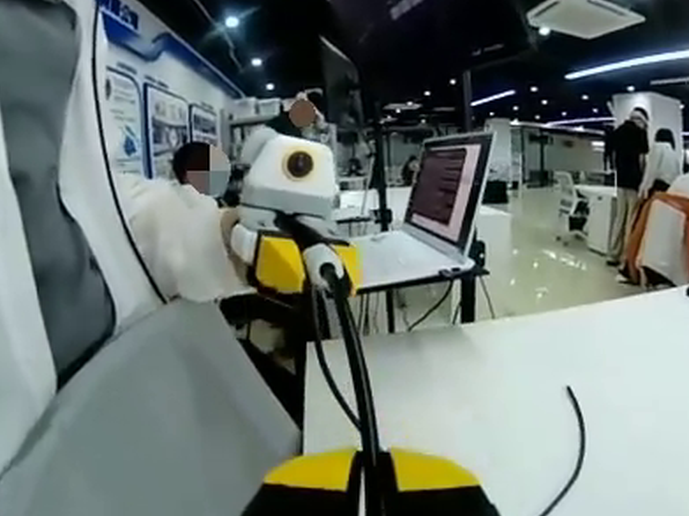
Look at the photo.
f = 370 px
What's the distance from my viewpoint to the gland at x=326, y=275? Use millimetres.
Around 189 mm.
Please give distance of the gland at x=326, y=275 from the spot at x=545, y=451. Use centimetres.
Roughly 38.4 cm in a straight line.
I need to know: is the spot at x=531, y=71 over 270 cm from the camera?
yes
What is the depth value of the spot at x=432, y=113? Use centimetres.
Roughly 432.1 cm from the viewpoint.
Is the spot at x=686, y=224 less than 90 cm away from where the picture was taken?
no
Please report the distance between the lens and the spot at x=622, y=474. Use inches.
It's roughly 11.3 in from the lens.
